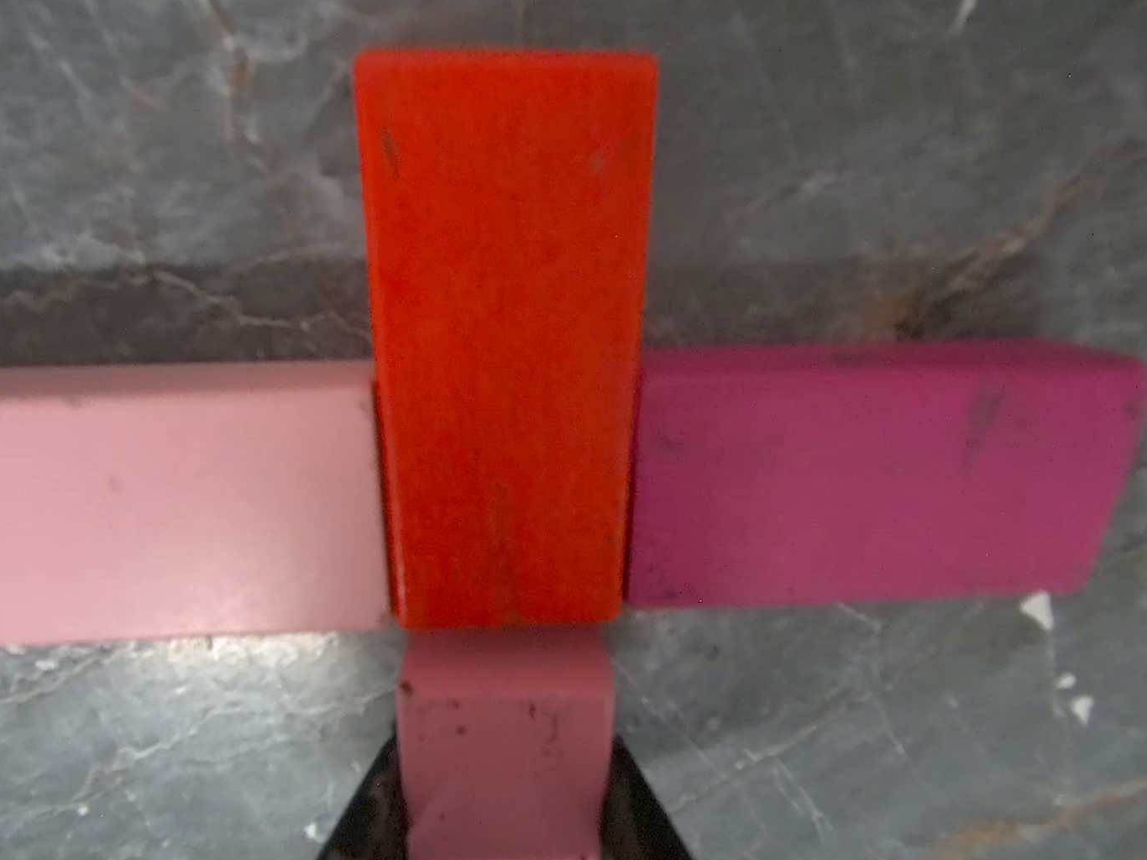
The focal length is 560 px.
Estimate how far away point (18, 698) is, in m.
0.088
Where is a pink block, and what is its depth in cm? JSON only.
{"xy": [47, 506], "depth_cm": 6.2}
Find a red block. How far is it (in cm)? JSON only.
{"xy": [505, 145], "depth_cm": 5.2}
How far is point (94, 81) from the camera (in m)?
0.063
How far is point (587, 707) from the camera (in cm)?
7.3
